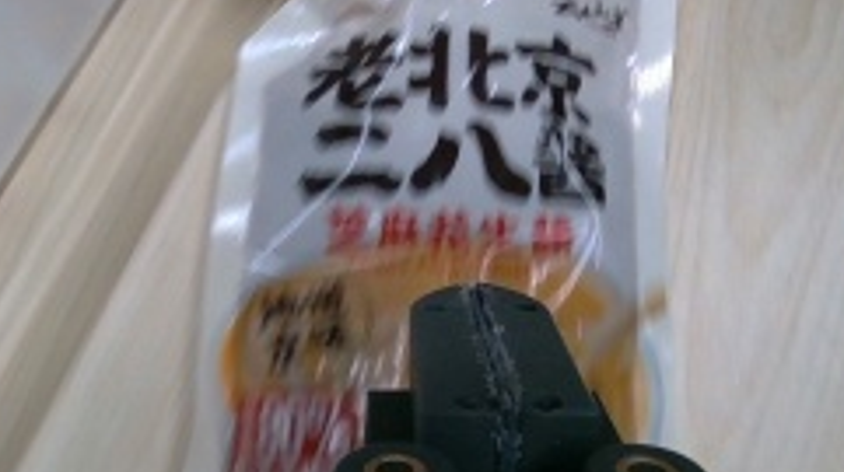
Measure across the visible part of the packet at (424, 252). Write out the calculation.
True size ≈ 9.3 cm
Endpoints: (215, 229), (667, 279)
Apparent size = √((667 − 215)² + (279 − 229)²) = 455 px
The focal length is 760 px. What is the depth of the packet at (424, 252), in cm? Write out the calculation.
Distance from the camera = focal length × true size ÷ apparent size = 760 × 9.3 ÷ 455 = 15.5 cm
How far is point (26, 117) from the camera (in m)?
0.148
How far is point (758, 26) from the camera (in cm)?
17.4
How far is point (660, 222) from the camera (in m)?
0.159
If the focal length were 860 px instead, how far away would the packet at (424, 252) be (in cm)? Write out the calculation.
Distance from the camera = focal length × true size ÷ apparent size = 860 × 9.3 ÷ 455 = 17.6 cm
